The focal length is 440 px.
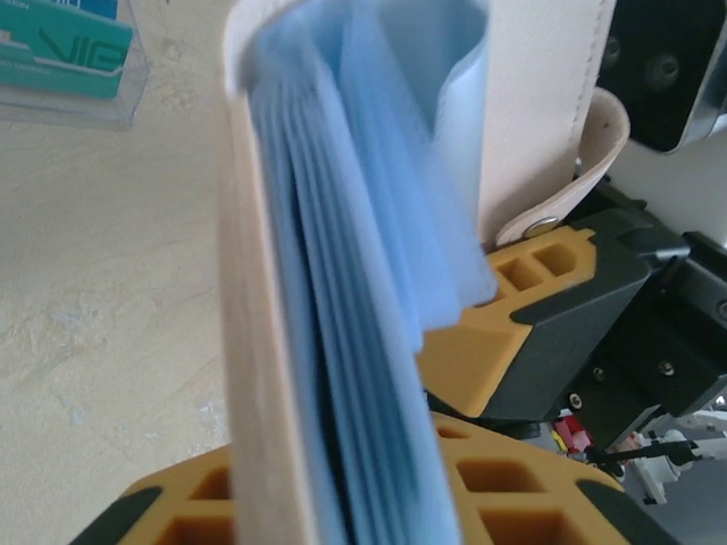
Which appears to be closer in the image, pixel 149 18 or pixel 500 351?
pixel 500 351

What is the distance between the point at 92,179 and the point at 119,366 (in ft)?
0.43

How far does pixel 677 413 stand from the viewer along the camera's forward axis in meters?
0.13

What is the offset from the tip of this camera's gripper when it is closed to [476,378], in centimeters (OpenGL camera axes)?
(2.8, 0.8, -1.5)

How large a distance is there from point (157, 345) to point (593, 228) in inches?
10.73

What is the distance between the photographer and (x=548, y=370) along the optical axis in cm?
11.7

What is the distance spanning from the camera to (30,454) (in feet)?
0.72

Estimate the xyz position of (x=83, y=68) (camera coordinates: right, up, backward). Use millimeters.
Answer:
(-189, 138, -301)

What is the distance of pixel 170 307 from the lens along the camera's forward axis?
31.4cm

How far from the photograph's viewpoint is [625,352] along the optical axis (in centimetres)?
13.4

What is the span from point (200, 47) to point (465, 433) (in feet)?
1.62

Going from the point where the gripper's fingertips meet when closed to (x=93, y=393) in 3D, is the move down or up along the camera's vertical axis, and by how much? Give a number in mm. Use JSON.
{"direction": "down", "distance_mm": 38}

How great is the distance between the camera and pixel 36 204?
10.63 inches

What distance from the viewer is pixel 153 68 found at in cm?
39.3

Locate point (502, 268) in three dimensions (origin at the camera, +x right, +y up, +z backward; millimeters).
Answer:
(37, 0, -114)

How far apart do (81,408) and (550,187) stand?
263 millimetres

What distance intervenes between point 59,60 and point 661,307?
0.36 metres

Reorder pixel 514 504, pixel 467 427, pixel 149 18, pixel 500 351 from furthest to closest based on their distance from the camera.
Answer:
pixel 149 18 > pixel 500 351 > pixel 467 427 > pixel 514 504

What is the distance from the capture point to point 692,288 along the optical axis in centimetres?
12.1

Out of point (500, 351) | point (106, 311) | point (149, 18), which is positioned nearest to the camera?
point (500, 351)

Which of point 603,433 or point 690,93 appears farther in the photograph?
point 603,433

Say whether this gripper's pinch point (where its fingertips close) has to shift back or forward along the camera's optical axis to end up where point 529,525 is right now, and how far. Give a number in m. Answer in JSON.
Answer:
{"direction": "back", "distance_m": 0.036}

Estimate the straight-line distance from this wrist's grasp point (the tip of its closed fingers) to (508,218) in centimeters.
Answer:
7.2

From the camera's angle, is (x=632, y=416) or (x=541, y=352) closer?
(x=541, y=352)

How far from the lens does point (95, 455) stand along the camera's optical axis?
24.3 centimetres

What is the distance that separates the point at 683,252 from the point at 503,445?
0.280ft

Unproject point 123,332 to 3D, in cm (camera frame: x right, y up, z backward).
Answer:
(-15.1, -4.0, -28.1)
